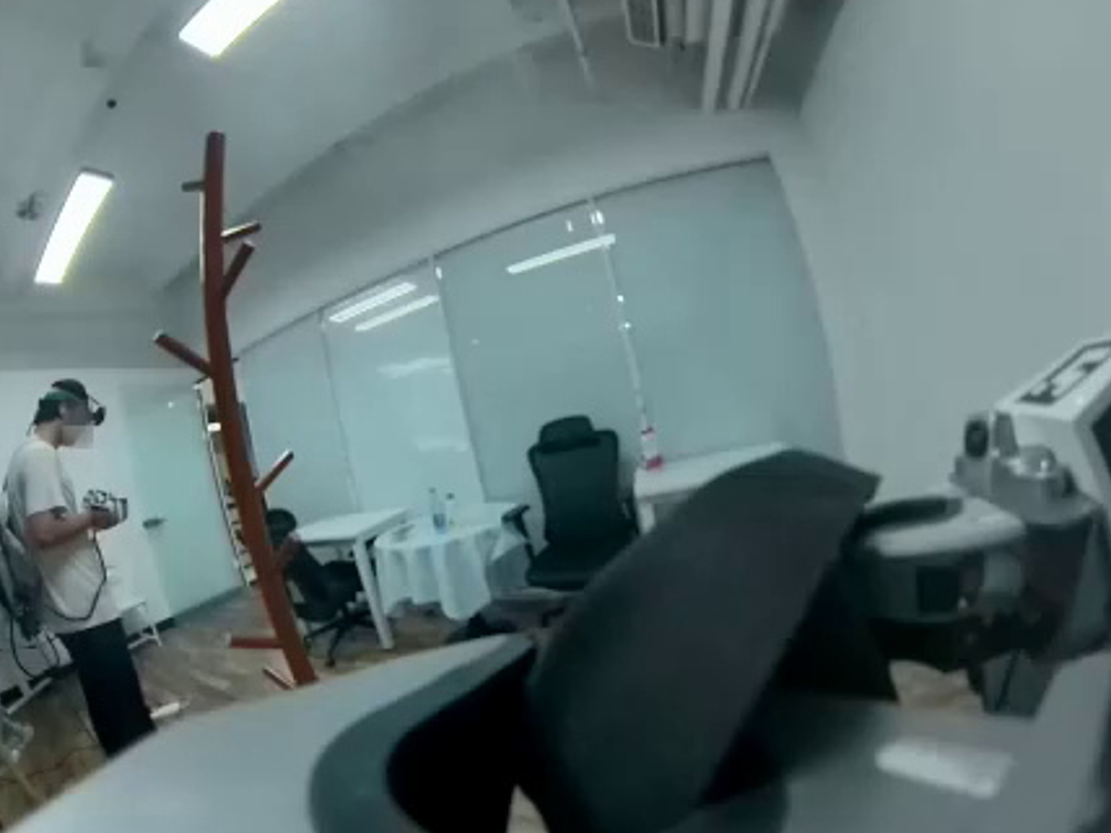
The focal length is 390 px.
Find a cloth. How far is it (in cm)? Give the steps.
Location: (460, 567)
Edge pixels: (446, 531), (458, 619)
Apparent size = sqrt((458 - 446)^2 + (619 - 531)^2) = 89 px
Real size ≈ 42.1 cm
Depth = focal length * real size / apparent size = 390 * 42.1 / 89 = 184.5 cm
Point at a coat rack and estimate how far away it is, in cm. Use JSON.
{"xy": [219, 276], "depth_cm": 46.2}
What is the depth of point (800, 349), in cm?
198.9
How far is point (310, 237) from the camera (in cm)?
284.8
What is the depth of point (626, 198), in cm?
216.6
